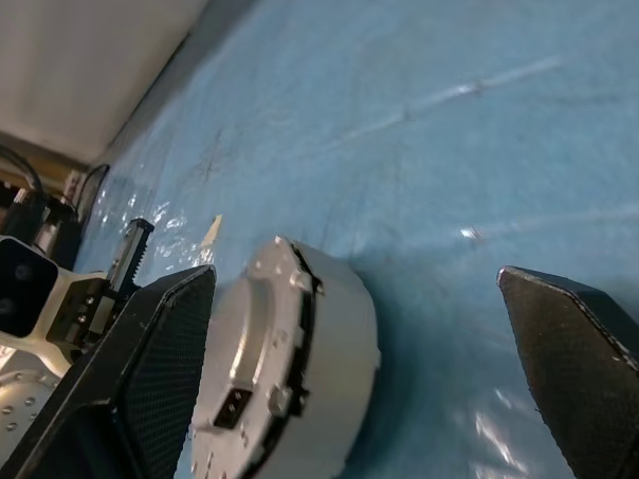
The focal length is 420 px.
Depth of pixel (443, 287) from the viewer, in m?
0.141 m
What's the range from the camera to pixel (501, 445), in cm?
10.9 cm
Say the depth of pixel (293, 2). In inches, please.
13.3 in
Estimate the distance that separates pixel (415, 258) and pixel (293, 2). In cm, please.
27.7 cm
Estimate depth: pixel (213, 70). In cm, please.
47.3 cm
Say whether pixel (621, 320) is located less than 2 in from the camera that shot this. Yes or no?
no
